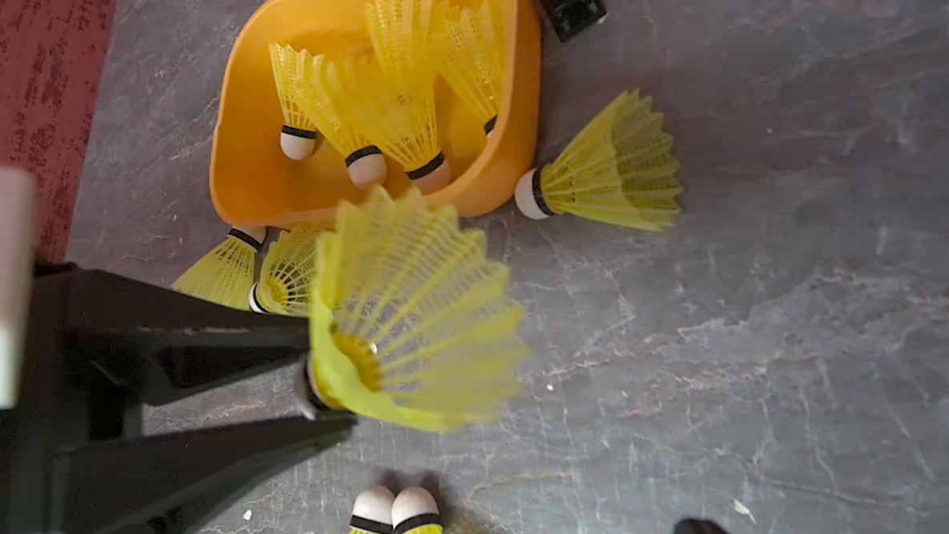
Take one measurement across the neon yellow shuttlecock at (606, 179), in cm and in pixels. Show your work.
Physical size ≈ 5.2 cm
Opposite edges: (573, 140), (648, 229)
Size in the image = √((648 − 573)² + (229 − 140)²) = 116 px
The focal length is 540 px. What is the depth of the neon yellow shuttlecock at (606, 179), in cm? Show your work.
Distance = focal length × physical size / size in the image = 540 × 5.2 / 116 = 24.2 cm
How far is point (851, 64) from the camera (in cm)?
24.1
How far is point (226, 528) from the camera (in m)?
0.413
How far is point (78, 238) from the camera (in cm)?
65.7
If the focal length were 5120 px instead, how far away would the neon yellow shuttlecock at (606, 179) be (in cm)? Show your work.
Distance = focal length × physical size / size in the image = 5120 × 5.2 / 116 = 229.5 cm
